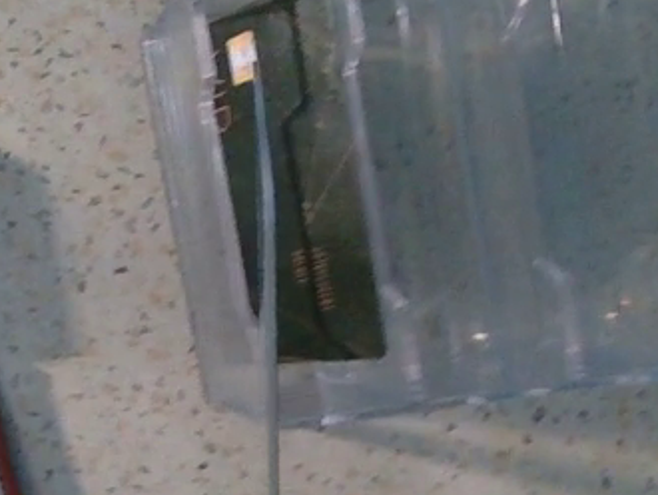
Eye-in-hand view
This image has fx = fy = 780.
The depth of the spot at (641, 182) is 0.225 meters.
Measured from the camera, the closer of the spot at (593, 366) and the spot at (288, 116) is the spot at (288, 116).
In camera coordinates, the spot at (599, 312) has a depth of 0.224 meters.
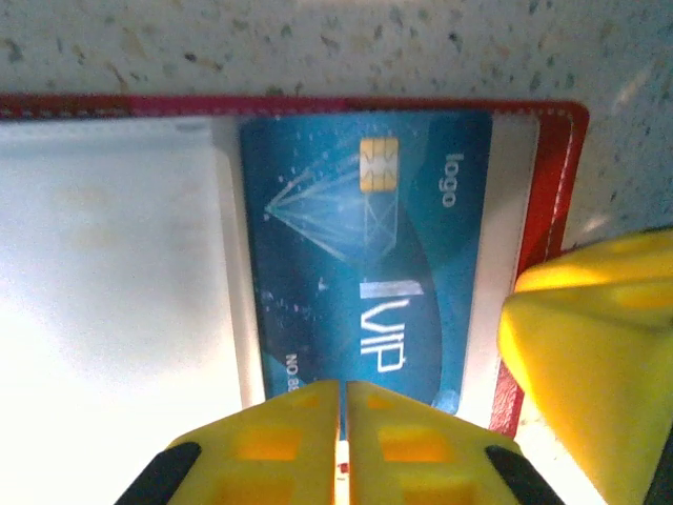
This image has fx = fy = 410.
The depth of the spot at (416, 330) is 0.106 meters.
Measured from the camera, the closer of the spot at (246, 365) and the spot at (17, 244) is the spot at (17, 244).
In camera coordinates, the spot at (182, 279) has a depth of 0.080 meters.
